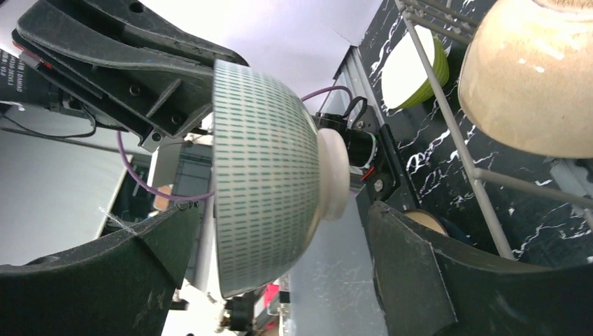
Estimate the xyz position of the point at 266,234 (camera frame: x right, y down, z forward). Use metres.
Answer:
(-0.011, 0.023, 0.109)

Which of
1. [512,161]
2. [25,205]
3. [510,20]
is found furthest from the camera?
[25,205]

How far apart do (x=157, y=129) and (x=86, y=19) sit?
0.07 meters

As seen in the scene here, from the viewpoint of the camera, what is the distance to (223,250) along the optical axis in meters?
0.10

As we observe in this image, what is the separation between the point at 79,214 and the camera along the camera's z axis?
2.73 meters

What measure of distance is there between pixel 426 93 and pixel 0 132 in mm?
3761

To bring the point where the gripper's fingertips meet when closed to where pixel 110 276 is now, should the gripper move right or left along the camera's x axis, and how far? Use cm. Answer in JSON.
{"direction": "left", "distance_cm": 4.1}

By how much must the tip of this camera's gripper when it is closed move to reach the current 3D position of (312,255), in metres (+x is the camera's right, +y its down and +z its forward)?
(0.043, 0.178, 0.552)

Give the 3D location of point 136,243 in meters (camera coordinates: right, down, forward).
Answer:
(-0.049, 0.022, 0.092)

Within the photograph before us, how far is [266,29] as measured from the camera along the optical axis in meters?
0.66

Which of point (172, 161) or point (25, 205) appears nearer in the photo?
point (172, 161)

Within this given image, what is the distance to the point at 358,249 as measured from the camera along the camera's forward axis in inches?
20.51

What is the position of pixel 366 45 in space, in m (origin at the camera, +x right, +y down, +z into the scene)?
(0.149, -0.270, 0.652)

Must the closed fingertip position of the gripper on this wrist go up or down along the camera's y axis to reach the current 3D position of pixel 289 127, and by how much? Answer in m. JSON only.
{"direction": "up", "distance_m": 0.035}

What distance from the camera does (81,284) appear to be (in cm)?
6.7

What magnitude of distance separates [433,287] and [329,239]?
1.871 feet

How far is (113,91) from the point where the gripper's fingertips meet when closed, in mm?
130

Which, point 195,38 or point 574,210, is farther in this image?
point 574,210

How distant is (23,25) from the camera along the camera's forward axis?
15.8 centimetres

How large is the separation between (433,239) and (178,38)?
0.16 m

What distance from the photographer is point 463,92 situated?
0.19 metres

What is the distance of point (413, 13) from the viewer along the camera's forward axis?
0.24 meters

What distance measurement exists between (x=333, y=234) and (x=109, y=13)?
53.6cm

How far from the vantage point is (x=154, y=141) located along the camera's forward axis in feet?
0.69

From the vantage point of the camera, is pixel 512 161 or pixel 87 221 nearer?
pixel 512 161

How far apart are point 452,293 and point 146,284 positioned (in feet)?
0.29

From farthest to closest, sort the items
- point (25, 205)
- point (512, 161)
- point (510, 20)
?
point (25, 205), point (512, 161), point (510, 20)
